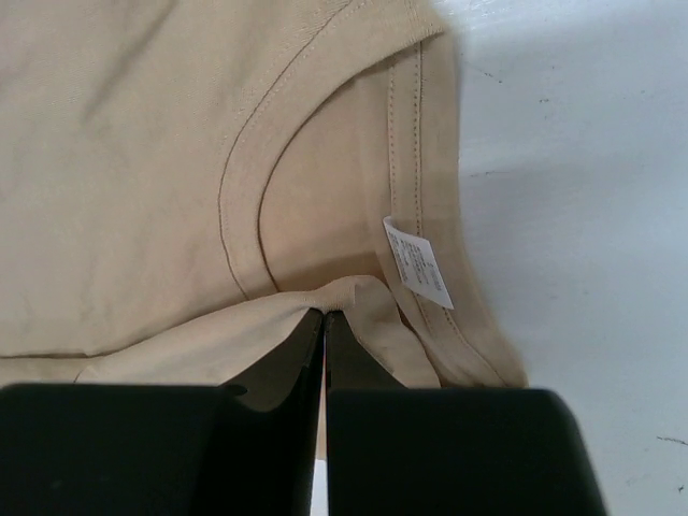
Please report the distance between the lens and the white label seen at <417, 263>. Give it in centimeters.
16.6
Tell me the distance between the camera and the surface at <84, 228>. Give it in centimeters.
20.8
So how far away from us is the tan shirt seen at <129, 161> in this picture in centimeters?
17.9
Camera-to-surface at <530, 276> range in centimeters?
16.4
